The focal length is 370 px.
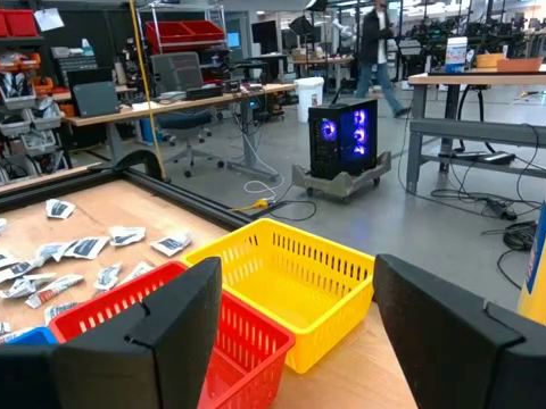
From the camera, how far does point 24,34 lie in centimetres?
198.9

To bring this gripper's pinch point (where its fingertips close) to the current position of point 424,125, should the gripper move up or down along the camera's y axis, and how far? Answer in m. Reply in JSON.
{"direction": "up", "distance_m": 0.556}

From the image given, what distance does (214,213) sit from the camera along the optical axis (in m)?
0.534

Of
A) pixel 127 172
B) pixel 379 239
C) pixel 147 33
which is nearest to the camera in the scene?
pixel 127 172

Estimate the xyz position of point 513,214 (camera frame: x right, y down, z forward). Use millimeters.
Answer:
(1498, 61, 2323)

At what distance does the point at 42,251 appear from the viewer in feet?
1.539

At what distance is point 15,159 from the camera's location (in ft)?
6.792

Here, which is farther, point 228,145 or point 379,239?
point 228,145

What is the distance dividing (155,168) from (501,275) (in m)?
1.728

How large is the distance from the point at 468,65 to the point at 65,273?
2624 millimetres

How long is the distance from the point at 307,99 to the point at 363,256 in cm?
544.4

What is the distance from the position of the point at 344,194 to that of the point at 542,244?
8.400ft

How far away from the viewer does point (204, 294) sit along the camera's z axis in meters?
0.082

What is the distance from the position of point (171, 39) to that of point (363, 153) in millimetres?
4130

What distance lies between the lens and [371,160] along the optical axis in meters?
2.965

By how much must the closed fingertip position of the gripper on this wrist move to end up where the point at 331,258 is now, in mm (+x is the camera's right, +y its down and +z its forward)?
(47, 31, 233)

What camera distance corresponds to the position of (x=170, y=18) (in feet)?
19.029

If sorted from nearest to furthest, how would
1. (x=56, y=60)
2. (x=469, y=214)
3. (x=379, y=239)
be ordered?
(x=379, y=239) → (x=469, y=214) → (x=56, y=60)

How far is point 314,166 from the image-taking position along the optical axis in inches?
111.47

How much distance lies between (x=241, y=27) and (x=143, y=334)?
6.772 metres

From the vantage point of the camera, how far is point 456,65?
2334 millimetres

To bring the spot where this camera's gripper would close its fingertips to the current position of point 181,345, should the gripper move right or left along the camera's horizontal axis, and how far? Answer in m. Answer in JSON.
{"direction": "left", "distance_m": 0.024}

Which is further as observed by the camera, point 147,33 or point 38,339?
point 147,33

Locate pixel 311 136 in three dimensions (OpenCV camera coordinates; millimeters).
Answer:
(282, -506, 2766)

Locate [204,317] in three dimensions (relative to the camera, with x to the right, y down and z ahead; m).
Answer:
(-0.016, 0.026, 0.083)

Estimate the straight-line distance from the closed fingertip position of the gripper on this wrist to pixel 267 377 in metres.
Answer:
0.148
